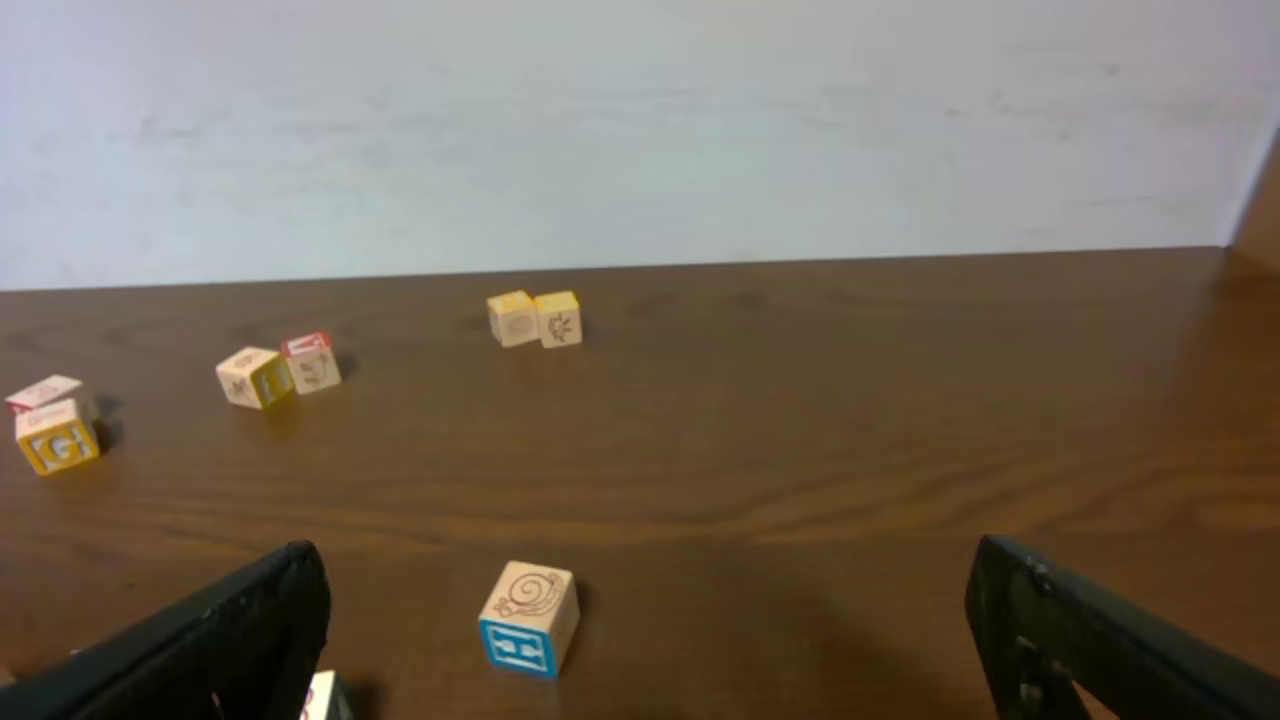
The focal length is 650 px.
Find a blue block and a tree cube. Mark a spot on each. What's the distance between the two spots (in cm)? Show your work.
Blue block: at (517, 647), depth ≈ 25.7 cm
Tree cube: at (531, 609), depth ≈ 25.6 cm
Gap in the image plane ≈ 1.6 cm
Depth gap = 25.7 − 25.6 = 0.1 cm
Total distance = √(gap in the image plane² + depth gap²) = √(1.6² + 0.1²) = 1.6 cm
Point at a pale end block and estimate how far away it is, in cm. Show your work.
Pixel: (55, 437)
Opposite edges: (45, 407), (67, 467)
Size in the image = √((67 − 45)² + (467 − 407)²) = 64 px
Actual size ≈ 3.8 cm
Distance from the camera = focal length × actual size / size in the image = 650 × 3.8 / 64 = 38.6 cm
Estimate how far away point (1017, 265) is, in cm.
57.6
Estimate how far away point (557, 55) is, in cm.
51.5
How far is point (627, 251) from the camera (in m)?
0.597
